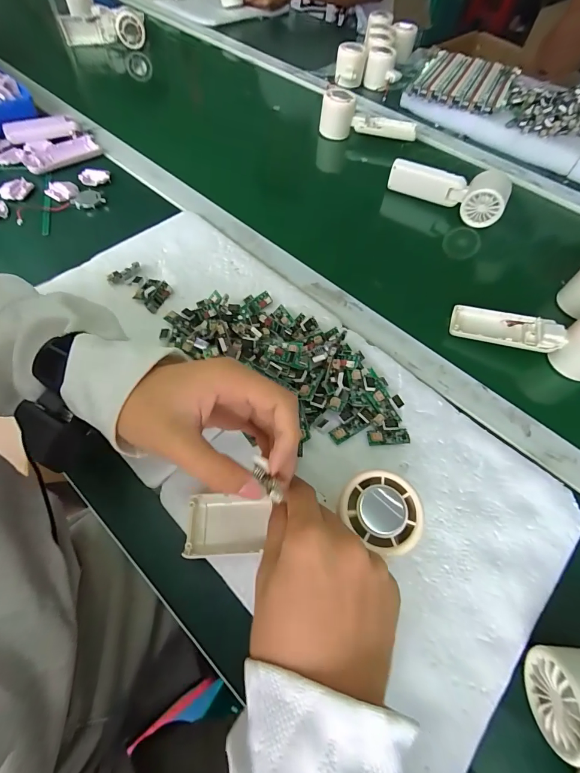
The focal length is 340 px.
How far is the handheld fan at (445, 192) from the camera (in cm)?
50.4
